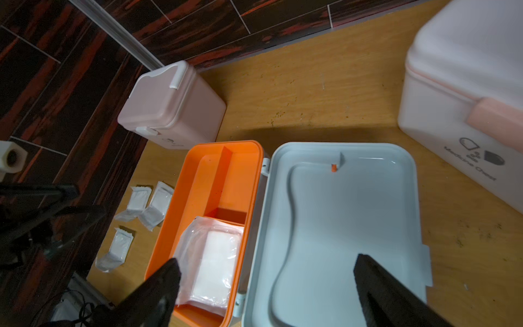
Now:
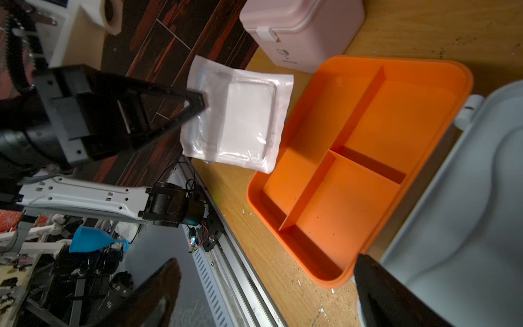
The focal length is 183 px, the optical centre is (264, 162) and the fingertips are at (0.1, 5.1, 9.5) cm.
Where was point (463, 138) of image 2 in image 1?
[268, 180]
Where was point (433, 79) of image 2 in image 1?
[251, 149]
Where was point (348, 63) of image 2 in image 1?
[206, 148]
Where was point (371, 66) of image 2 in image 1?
[219, 148]
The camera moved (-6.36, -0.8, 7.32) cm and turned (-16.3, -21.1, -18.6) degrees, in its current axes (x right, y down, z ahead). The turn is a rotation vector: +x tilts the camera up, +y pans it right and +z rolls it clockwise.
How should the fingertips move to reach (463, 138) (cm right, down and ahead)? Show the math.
Match in image 1: (268, 180)
Lens distortion: small
Corrected for the turn = (268, 180) rotated by (16.3, 21.1, 18.6) degrees = (341, 139)
Disparity in x = 341 - 463 = -122 px
Pixels from centre = 341 - 264 = 77 px
Depth = (focal length * move right - pixels from centre * move ahead) / disparity = (183 * (-6.36) - 77 * 7.32) / (-122) = (-1163.88 - 563.64) / (-122) = -1727.52 / (-122) = 14.2 cm
Right of the camera: about 15.4 cm
Down from the camera: about -1.7 cm
From the fingertips = (right, down, depth) - fingertips = (15.4, -1.7, 14.2) - (0.1, 5.1, 9.5) = (15.3, -6.8, 4.7) cm
Would closing now pinch that exact spot? no
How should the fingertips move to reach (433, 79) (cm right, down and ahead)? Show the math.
Match in image 1: (251, 149)
Lens distortion: small
Corrected for the turn = (251, 149) rotated by (16.3, 21.1, 18.6) degrees = (336, 100)
Disparity in x = 336 - 433 = -97 px
Pixels from centre = 336 - 264 = 72 px
Depth = (focal length * move right - pixels from centre * move ahead) / disparity = (183 * (-6.36) - 72 * 7.32) / (-97) = (-1163.88 - 527.04) / (-97) = -1690.92 / (-97) = 17.4 cm
Right of the camera: about 16.1 cm
Down from the camera: about -7.3 cm
From the fingertips = (right, down, depth) - fingertips = (16.1, -7.3, 17.4) - (0.1, 5.1, 9.5) = (16.0, -12.4, 7.9) cm
Would closing now pinch that exact spot? no
